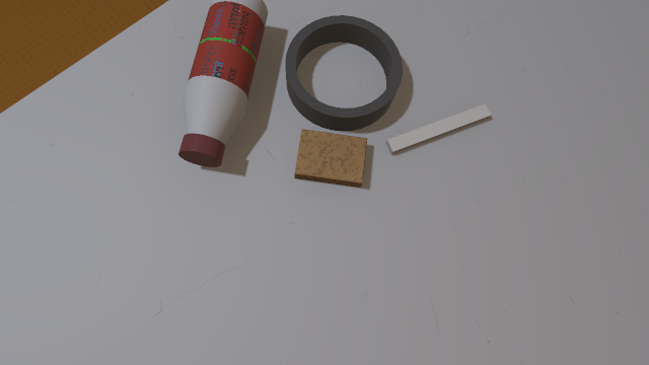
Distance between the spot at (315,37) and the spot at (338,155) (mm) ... 104 mm
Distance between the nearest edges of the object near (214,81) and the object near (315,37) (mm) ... 22 mm
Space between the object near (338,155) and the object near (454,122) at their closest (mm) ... 16 mm
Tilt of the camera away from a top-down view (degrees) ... 18 degrees
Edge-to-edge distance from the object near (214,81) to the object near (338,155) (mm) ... 44 mm
